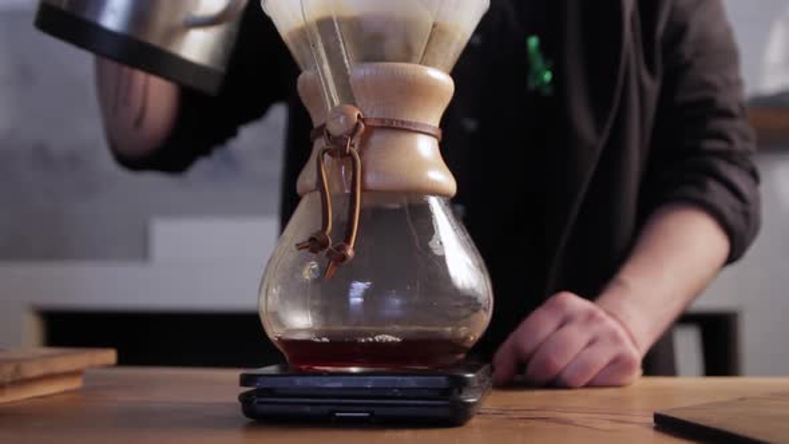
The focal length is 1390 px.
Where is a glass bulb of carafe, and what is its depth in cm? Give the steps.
Pixel: (377, 288)
Edge pixels: (260, 304), (487, 274)
Apparent span = √((487 - 260)² + (304 - 274)²) = 229 px
True span ≈ 13.1 cm
Distance = focal length × true span / apparent span = 1390 × 13.1 / 229 = 79.5 cm
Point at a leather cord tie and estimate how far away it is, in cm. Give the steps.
Pixel: (339, 149)
Edge pixels: (329, 278), (345, 106)
Apparent span = √((345 - 329)² + (278 - 106)²) = 173 px
True span ≈ 9.8 cm
Distance = focal length × true span / apparent span = 1390 × 9.8 / 173 = 78.7 cm
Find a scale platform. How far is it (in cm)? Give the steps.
Pixel: (368, 395)
Edge pixels: (240, 397), (486, 395)
Apparent span = √((486 - 240)² + (397 - 395)²) = 246 px
True span ≈ 13.4 cm
Distance = focal length × true span / apparent span = 1390 × 13.4 / 246 = 75.7 cm
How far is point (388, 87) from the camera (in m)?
0.794
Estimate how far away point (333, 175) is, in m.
0.802
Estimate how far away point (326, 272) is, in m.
0.785
